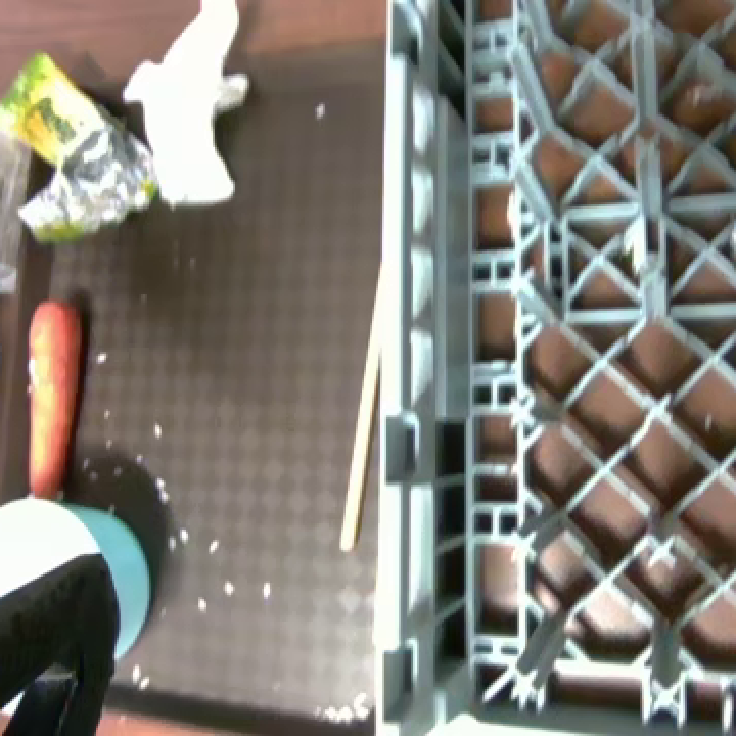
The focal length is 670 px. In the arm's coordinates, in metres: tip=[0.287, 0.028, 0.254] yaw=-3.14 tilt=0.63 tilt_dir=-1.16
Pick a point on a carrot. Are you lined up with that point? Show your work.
Carrot: pixel (56, 319)
Where the gripper would land if lowered straight down: (611, 503)
Offset right in the image ≈ -0.350 m
Offset up in the image ≈ 0.110 m
Image right, in the arm's axes = (cos(yaw), sin(yaw)) = (cos(-3.14), sin(-3.14)) = (-1.000, -0.002)
Image up, in the arm's axes = (-sin(yaw), cos(yaw)) = (0.002, -1.000)
Move = offset right × image right + offset up × image up = -0.350 × (-1.000, -0.002) + 0.110 × (0.002, -1.000) = (0.350, -0.109) m
Goal = tip + move = (0.287, 0.028) + (0.350, -0.109) = (0.637, -0.081) m
Distance to move = √(0.350² + (-0.109)²) = 0.367 m
Lined up (within 0.02 m)? 0.367 ≥ 0.02, so no
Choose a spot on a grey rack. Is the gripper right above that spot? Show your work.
Grey rack: pixel (696, 399)
Where the gripper would land if lowered straight down: (611, 503)
Offset right in the image ≈ 0.043 m
Offset up in the image ≈ 0.052 m
Image right, in the arm's axes = (cos(yaw), sin(yaw)) = (cos(-3.14), sin(-3.14)) = (-1.000, -0.002)
Image up, in the arm's axes = (-sin(yaw), cos(yaw)) = (0.002, -1.000)
Move = offset right × image right + offset up × image up = 0.043 × (-1.000, -0.002) + 0.052 × (0.002, -1.000) = (-0.043, -0.052) m
Goal = tip + move = (0.287, 0.028) + (-0.043, -0.052) = (0.244, -0.024) m
Distance to move = √((-0.043)² + (-0.052)²) = 0.067 m
Lined up (within 0.02 m)? 0.067 ≥ 0.02, so no
